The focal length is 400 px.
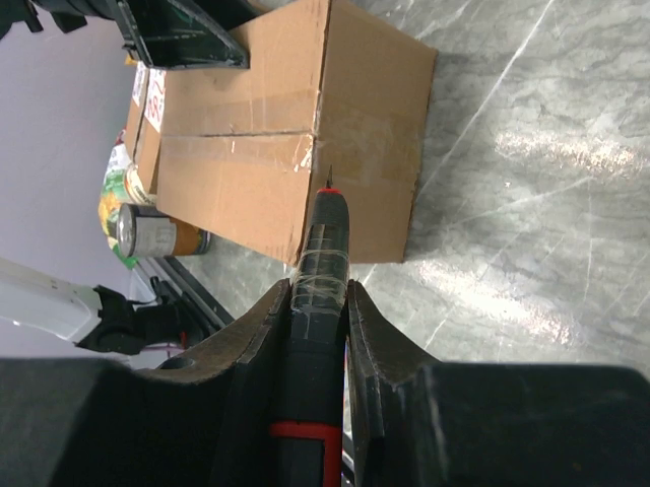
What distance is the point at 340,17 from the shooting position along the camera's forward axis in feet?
0.748

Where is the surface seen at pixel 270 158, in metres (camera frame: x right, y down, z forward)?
(-0.041, -0.055, 0.264)

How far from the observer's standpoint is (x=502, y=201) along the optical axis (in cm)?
25.4

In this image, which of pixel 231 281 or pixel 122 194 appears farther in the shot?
pixel 122 194

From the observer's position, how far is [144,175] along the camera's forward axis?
0.501 meters

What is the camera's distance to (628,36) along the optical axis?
20.4 centimetres

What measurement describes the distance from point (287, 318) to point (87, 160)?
79.0 cm

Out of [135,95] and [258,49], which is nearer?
[258,49]

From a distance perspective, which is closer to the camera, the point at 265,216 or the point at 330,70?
the point at 330,70

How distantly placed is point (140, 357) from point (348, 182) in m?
0.676

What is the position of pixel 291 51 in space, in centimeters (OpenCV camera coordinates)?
(-2.6, -12.0, 25.1)

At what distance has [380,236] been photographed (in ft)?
0.936

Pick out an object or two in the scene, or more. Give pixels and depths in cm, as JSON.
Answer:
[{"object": "black-and-red knife", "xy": [323, 233], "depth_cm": 15.5}]

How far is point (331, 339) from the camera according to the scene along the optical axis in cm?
11.5

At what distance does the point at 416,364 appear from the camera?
76mm

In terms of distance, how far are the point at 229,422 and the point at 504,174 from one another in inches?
9.43

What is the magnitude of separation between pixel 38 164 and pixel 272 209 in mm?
669

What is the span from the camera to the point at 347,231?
0.535ft
